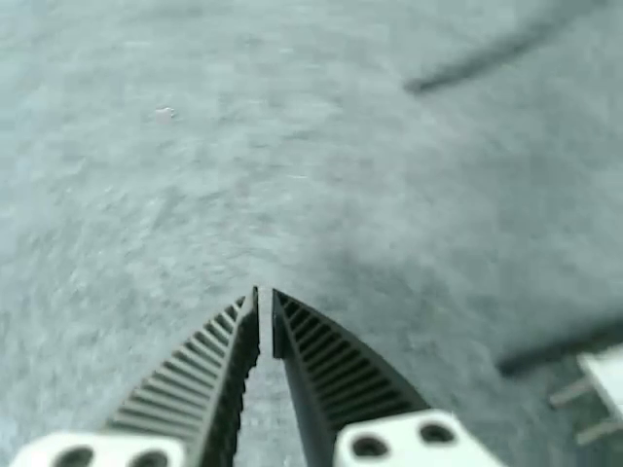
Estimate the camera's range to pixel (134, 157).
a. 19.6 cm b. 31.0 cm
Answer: a. 19.6 cm
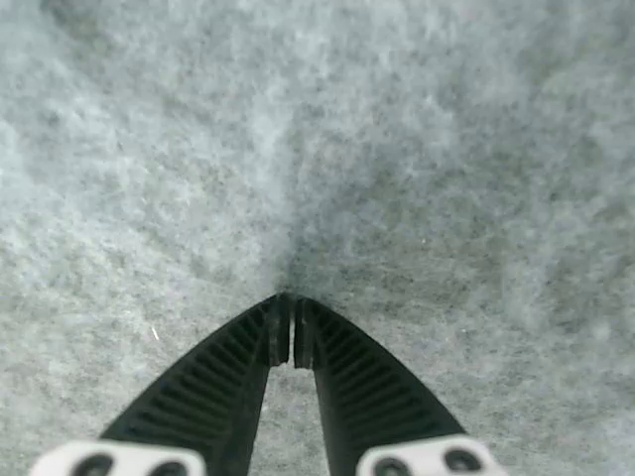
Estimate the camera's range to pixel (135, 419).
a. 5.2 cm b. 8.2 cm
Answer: b. 8.2 cm
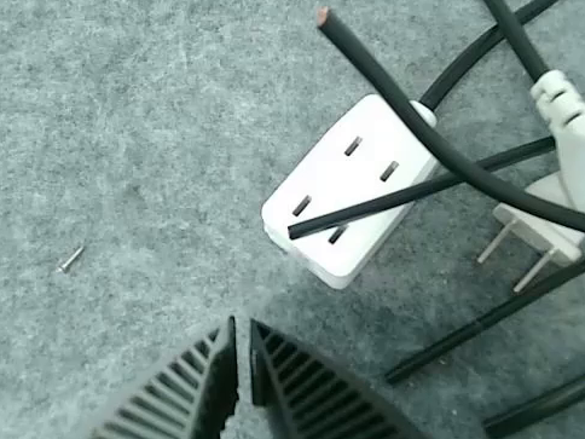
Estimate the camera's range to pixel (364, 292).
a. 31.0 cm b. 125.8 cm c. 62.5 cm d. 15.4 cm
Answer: d. 15.4 cm
